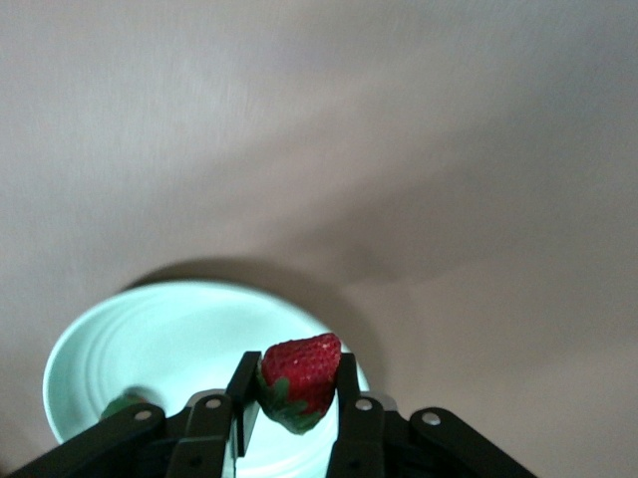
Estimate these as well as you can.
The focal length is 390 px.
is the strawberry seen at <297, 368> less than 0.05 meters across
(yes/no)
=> yes
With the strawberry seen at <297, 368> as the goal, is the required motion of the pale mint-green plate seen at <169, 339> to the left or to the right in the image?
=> right
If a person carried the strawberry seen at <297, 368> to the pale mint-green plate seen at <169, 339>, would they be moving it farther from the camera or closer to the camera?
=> farther
